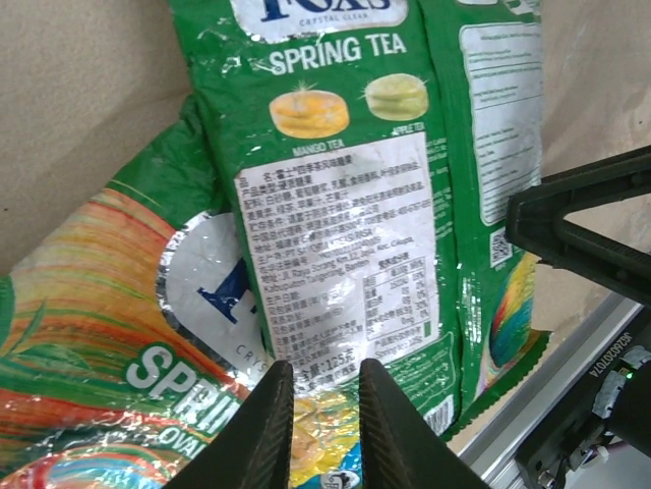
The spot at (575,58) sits 16.9 cm from the camera.
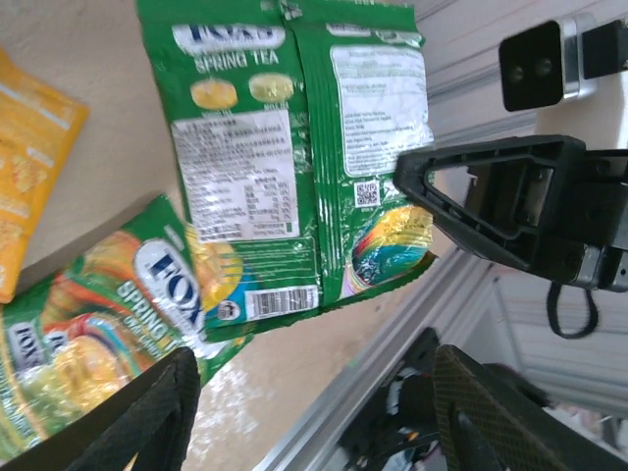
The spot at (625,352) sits 57.2 cm from the camera.
